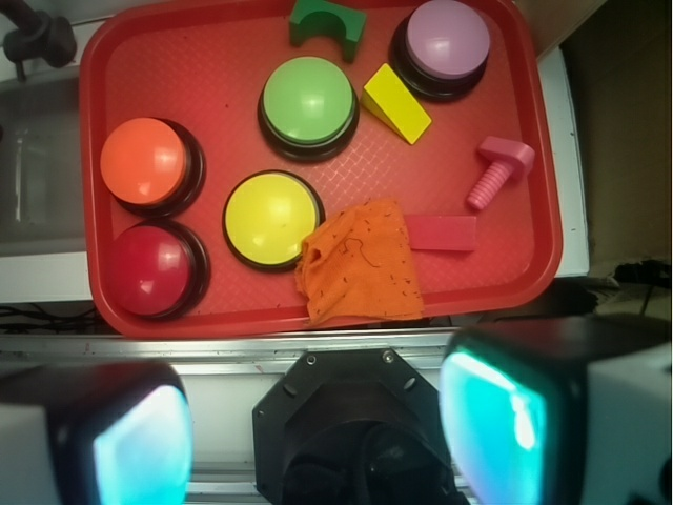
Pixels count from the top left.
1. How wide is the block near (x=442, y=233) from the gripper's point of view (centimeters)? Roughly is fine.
Roughly 3 cm
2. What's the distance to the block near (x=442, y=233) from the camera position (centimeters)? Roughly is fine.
Roughly 29 cm
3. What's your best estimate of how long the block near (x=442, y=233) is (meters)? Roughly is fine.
Roughly 0.05 m
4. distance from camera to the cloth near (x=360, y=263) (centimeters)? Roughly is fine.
Roughly 27 cm
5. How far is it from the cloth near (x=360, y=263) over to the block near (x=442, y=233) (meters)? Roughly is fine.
Roughly 0.08 m
